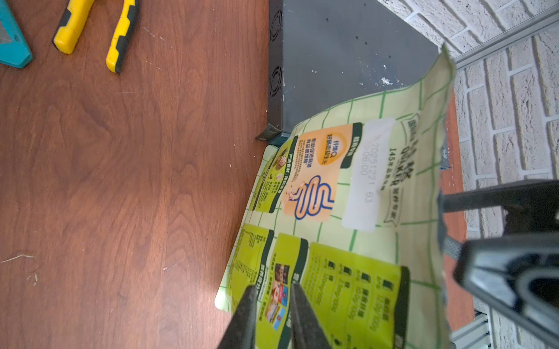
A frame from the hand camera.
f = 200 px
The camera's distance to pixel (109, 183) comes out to 0.196 m.
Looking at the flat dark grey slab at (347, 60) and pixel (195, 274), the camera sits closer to pixel (195, 274).
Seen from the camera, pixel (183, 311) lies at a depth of 0.215 m.
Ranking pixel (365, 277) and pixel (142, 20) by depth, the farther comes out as pixel (142, 20).
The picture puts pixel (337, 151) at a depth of 0.143 m.
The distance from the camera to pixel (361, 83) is 0.323 m.
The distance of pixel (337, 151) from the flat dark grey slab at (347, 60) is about 0.243 m.
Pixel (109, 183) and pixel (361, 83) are 0.366 m apart.
